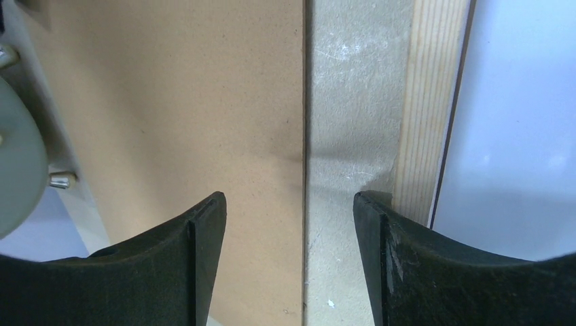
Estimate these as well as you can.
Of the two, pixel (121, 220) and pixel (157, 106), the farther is pixel (121, 220).
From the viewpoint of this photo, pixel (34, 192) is 34 cm away.
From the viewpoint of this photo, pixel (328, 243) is 18 cm away.
